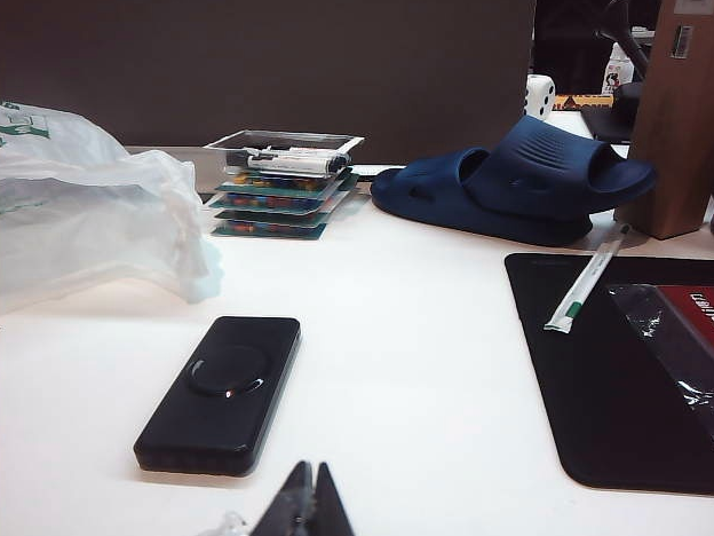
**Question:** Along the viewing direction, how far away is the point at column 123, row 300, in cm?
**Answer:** 47.8 cm.

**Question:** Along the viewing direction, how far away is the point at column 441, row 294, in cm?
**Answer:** 46.9 cm.

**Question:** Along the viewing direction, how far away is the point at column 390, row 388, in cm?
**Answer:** 35.7 cm.

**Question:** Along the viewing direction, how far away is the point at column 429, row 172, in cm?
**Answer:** 61.8 cm.

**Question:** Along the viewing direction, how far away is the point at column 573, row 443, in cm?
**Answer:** 30.7 cm.

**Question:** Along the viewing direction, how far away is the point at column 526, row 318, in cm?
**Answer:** 42.6 cm.

